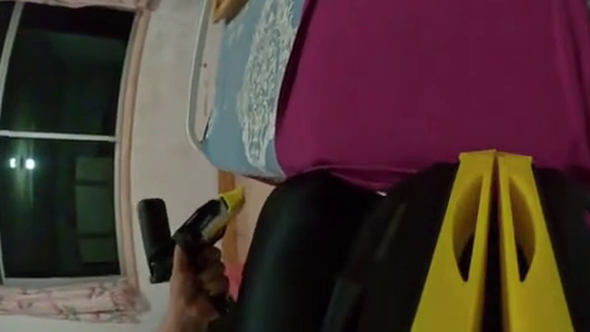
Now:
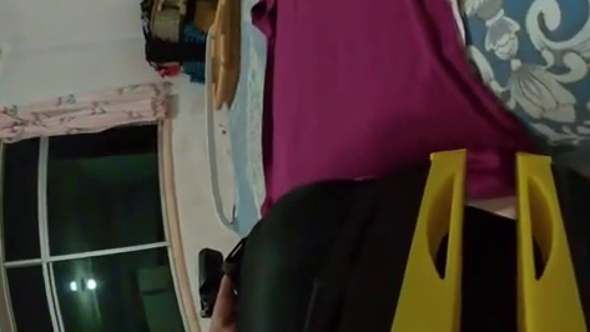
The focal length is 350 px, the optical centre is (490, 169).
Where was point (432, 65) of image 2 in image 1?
[575, 142]
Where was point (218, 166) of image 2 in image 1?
[200, 82]
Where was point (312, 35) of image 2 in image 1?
[395, 16]
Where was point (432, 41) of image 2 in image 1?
[583, 125]
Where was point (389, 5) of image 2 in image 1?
[531, 56]
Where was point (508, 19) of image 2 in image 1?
out of view
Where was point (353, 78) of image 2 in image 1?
[458, 95]
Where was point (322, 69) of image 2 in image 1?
[406, 60]
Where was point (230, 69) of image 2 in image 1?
out of view
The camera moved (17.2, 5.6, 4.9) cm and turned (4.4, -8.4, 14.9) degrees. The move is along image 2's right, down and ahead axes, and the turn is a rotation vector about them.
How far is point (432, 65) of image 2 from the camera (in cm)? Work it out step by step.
Same point in image 1: (575, 142)
Lens distortion: small
With the camera's turn undone = (575, 142) rotated by (-4.4, 8.4, -14.9) degrees = (624, 139)
Disparity in x = 624 - 432 = 192 px
Pixels from centre = 624 - 490 = 134 px
Depth = (focal length * move right - pixels from centre * move ahead) / disparity = (350 * 17.2 - 134 * 4.9) / 192 = (6020 - 656.6) / 192 = 5363.4 / 192 = 27.9 cm
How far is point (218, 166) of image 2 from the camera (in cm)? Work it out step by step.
Same point in image 1: (200, 82)
Lens distortion: too large to triangulate
Depth: about 160.1 cm
